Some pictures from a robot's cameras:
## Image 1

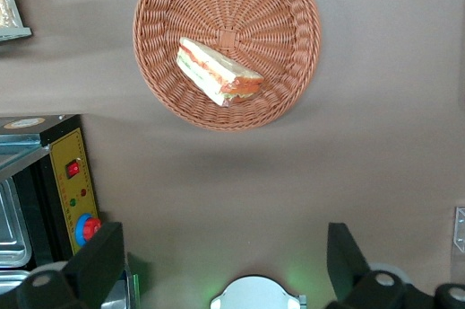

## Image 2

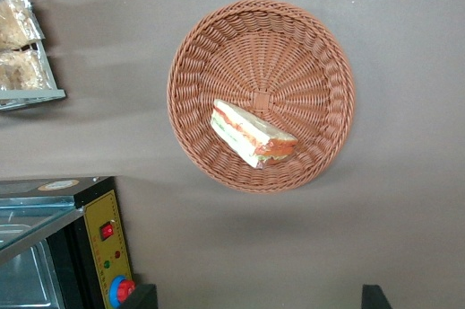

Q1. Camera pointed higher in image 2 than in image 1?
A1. Yes

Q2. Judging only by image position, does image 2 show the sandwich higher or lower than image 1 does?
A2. Lower

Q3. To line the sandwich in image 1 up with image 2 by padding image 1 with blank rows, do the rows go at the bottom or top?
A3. Top

